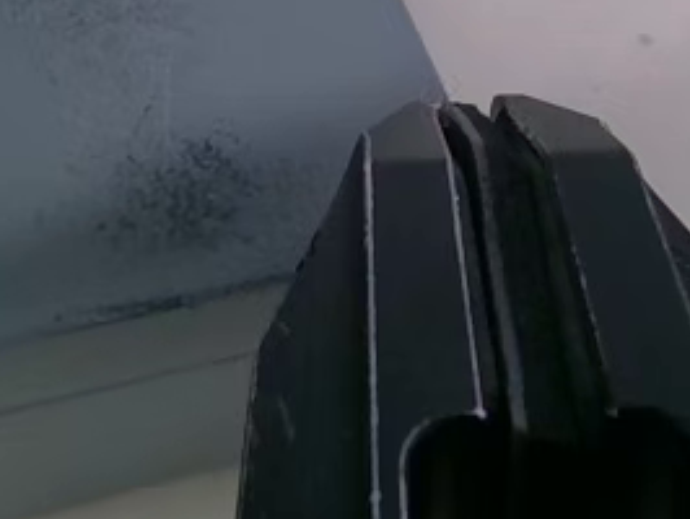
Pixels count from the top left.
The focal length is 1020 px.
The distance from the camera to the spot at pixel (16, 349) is 97mm.
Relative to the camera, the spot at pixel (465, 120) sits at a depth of 101mm.
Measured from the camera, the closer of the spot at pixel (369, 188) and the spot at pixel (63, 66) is the spot at pixel (369, 188).
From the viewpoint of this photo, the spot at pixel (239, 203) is 104mm away.
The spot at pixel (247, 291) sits 100mm from the camera.
